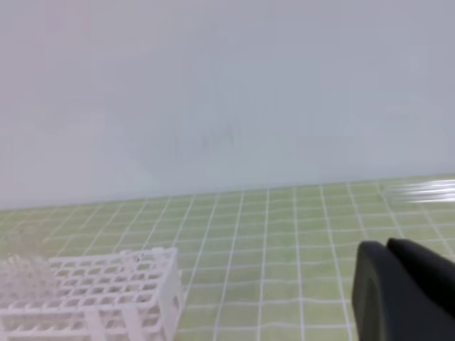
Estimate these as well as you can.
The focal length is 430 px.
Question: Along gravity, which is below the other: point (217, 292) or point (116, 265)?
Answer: Point (217, 292)

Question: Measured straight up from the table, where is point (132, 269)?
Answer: 6.5 cm

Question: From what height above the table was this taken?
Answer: 31.9 cm

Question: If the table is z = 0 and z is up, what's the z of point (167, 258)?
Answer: 6.3 cm

